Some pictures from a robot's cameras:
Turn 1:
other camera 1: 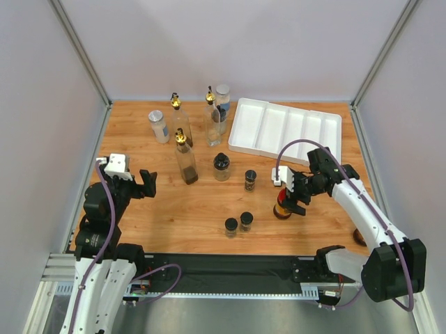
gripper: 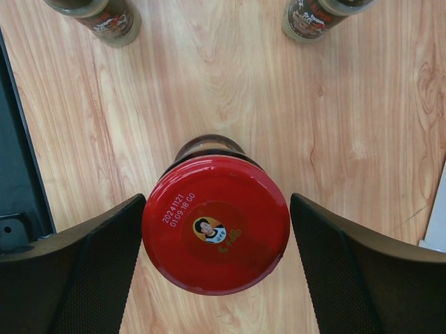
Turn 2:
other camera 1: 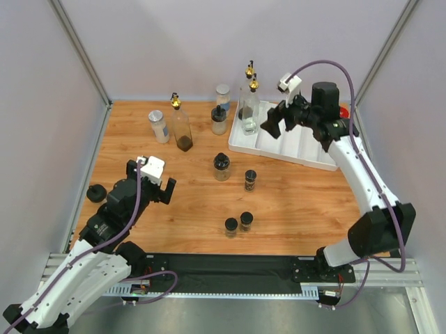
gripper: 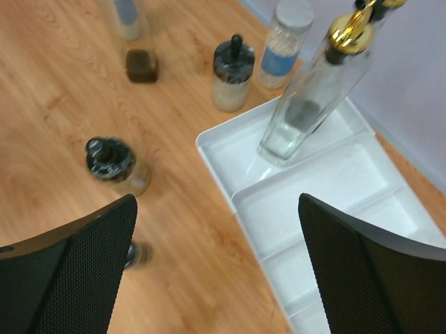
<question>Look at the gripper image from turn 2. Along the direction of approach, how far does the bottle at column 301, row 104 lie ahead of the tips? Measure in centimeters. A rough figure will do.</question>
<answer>16 cm</answer>
